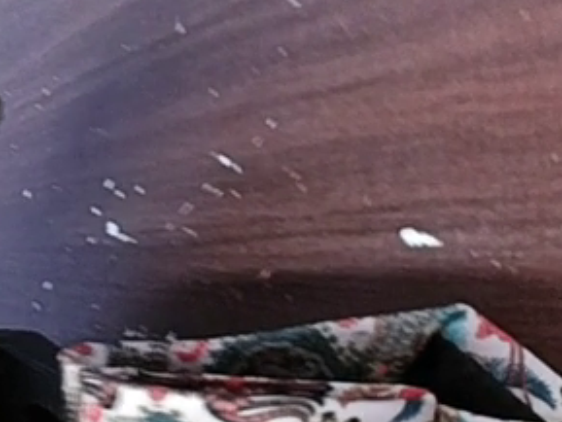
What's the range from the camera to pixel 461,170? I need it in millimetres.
130
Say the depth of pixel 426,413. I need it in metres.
0.088
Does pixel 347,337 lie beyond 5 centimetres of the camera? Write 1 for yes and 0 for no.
1
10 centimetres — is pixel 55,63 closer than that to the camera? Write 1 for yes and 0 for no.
0
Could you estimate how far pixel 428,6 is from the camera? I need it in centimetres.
14.1
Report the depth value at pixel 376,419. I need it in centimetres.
8.7
